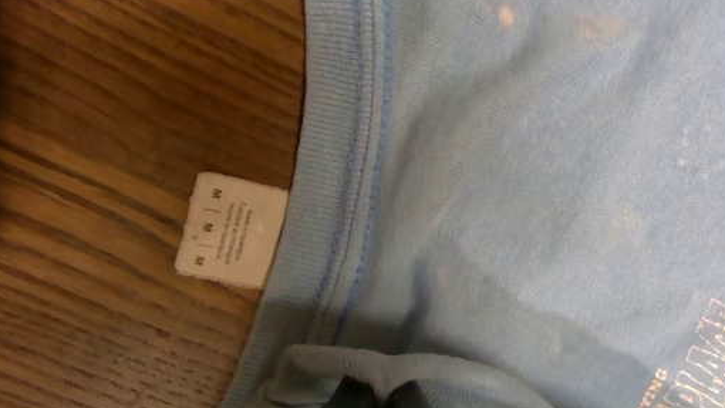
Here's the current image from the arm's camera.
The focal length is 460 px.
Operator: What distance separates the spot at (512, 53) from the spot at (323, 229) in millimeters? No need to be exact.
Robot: 69 millimeters.
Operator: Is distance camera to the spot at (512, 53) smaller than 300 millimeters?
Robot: Yes.
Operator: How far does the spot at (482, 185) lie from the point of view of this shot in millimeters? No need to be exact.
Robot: 126 millimeters.
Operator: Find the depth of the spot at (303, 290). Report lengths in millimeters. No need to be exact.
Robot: 122 millimeters.
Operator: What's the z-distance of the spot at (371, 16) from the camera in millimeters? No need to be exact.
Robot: 118 millimeters.
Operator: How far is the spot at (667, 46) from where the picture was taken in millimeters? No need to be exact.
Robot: 130 millimeters.
